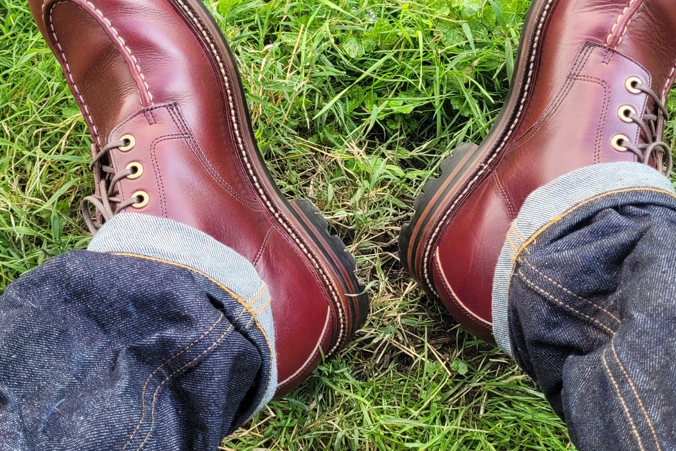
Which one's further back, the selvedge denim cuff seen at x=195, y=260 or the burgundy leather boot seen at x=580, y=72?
Out of the selvedge denim cuff seen at x=195, y=260 and the burgundy leather boot seen at x=580, y=72, the one further from the camera is the burgundy leather boot.
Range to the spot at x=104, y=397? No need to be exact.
The z-distance from the camera to the spot at x=104, y=397 is 17 inches.
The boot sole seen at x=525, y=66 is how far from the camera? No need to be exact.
Relative to the camera, the boot sole seen at x=525, y=66 sits at a depth of 24 inches.
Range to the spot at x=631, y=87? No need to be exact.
From the viewpoint of this photo, the spot at x=631, y=87 is 23 inches away.
